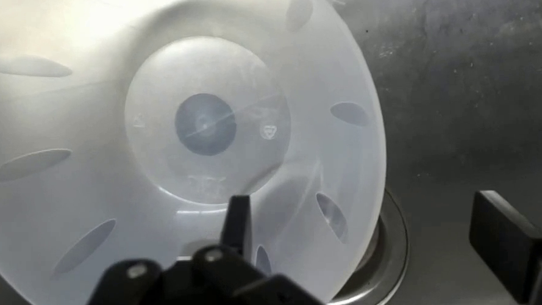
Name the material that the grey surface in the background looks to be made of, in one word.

Metal

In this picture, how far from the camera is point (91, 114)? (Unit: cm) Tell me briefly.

22.7 centimeters.

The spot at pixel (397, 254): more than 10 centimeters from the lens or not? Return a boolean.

true

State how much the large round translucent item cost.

Can't tell from the photo.

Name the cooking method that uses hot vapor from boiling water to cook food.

Steaming

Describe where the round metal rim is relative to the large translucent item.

The round metal rim is partly under the edge of the translucent item.

